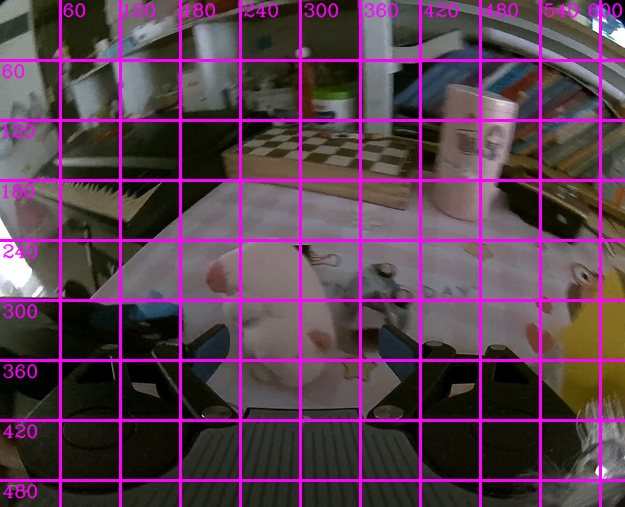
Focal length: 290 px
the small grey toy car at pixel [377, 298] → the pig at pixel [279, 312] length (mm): 75
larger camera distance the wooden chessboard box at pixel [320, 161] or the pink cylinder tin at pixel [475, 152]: wooden chessboard box
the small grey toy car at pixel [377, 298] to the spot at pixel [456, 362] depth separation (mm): 130
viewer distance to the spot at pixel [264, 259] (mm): 194
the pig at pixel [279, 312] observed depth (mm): 181
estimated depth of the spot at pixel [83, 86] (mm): 802
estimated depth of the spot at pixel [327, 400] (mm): 192
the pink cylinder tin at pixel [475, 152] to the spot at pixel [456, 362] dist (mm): 289
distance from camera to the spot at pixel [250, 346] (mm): 181
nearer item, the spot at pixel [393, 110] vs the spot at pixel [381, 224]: spot at pixel [381, 224]
